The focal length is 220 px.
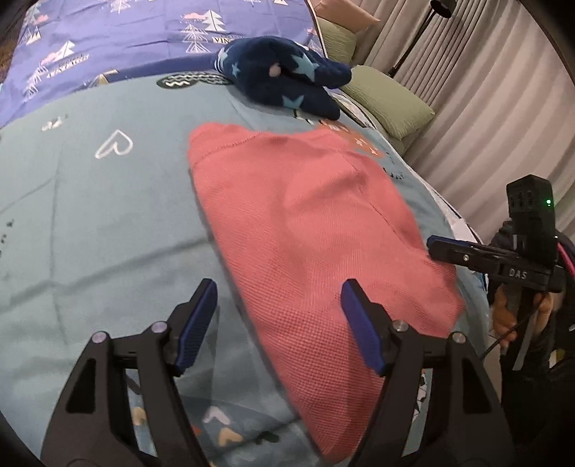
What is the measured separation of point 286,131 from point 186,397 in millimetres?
291

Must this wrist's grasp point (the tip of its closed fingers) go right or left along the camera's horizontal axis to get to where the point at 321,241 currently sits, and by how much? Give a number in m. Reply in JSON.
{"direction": "right", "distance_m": 0.028}

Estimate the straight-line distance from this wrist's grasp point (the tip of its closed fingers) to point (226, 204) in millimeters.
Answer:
59

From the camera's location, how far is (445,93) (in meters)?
0.766

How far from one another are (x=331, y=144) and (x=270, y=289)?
0.182m

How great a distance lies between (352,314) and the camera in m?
0.096

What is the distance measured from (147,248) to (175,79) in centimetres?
32.8

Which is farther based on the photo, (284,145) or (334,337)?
(284,145)

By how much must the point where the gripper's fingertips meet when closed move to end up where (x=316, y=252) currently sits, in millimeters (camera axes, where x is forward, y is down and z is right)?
(4, -19, 24)

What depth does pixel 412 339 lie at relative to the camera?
2.48 inches

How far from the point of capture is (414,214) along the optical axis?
0.864ft

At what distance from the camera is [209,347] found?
106mm

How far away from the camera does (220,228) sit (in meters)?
0.134

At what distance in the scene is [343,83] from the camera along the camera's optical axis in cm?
30.5

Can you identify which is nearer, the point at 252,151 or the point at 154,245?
the point at 154,245

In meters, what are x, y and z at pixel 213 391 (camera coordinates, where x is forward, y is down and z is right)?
(0.092, 0.089, -0.035)

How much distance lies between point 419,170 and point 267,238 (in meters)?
1.320

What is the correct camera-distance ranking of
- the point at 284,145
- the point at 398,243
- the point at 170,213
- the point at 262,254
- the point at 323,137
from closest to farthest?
the point at 262,254 < the point at 170,213 < the point at 398,243 < the point at 284,145 < the point at 323,137

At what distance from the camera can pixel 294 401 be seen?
0.290ft

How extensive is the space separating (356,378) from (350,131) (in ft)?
1.232

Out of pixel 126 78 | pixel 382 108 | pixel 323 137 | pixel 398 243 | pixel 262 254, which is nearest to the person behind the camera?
pixel 262 254

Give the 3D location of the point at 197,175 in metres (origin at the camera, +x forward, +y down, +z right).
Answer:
(0.155, -0.038, -0.060)

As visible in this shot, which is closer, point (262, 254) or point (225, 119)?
point (262, 254)

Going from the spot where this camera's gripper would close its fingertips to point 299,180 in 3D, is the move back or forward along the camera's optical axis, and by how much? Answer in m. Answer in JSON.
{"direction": "forward", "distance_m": 0.042}

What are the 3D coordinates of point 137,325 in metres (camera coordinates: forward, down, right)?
(0.098, 0.056, -0.080)

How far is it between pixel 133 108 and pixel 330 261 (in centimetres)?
29.1

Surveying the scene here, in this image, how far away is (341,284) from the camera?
4.84 inches
